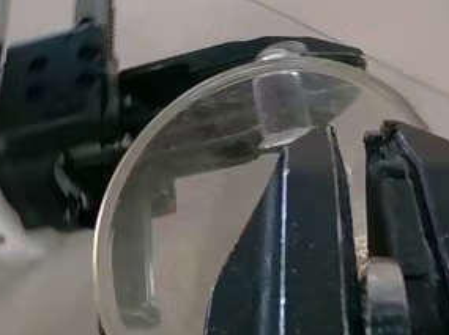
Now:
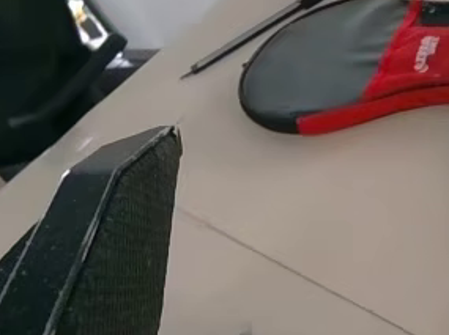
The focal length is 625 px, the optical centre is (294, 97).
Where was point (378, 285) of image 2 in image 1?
[369, 21]
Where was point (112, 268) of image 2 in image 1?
on the gripper
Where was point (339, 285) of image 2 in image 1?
[321, 18]
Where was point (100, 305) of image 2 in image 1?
on the gripper
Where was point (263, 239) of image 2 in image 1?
out of view
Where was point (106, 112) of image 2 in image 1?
out of view
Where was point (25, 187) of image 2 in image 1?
out of view
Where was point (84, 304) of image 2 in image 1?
on the gripper
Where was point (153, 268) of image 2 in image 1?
on the gripper
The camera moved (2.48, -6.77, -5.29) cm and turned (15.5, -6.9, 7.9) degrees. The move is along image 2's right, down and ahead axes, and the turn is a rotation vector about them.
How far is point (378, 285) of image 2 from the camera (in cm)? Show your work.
Same point in image 1: (369, 21)
Lens distortion: small
Corrected for the turn = (369, 21) rotated by (-15.5, 6.9, -7.9) degrees = (448, 176)
Disparity in y = 176 - 285 = -109 px
Pixels from centre = 176 - 97 = 79 px
Depth = (focal length · move down - pixels from centre · move ahead) / disparity = (625 · (-6.77) - 79 · (-5.29)) / (-109) = (-4231.25 - (-417.91)) / (-109) = -3813.34 / (-109) = 35.0 cm
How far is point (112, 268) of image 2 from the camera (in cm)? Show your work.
Same point in image 1: it moves with the camera, so can't triangulate
Depth by eye ≈ 6.8 cm
